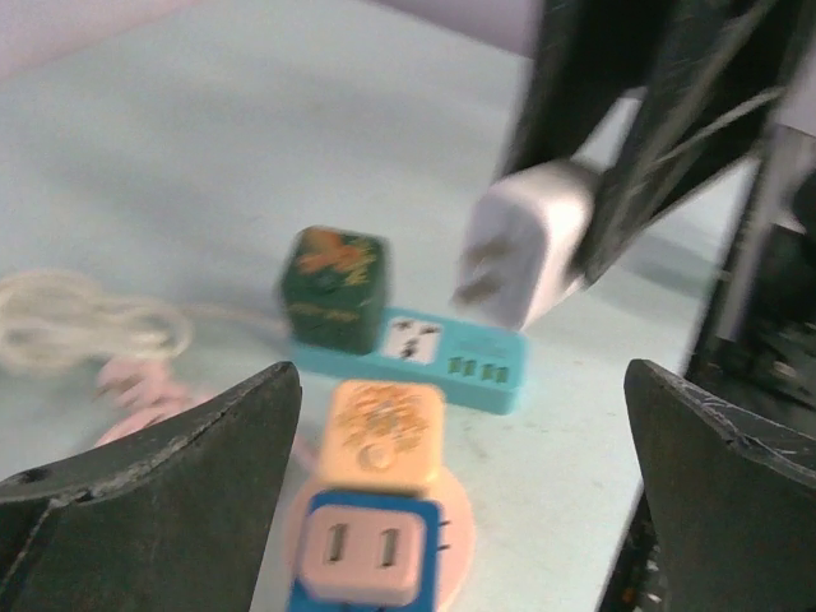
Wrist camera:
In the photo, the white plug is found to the right of the gripper.
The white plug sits 15 cm from the camera.
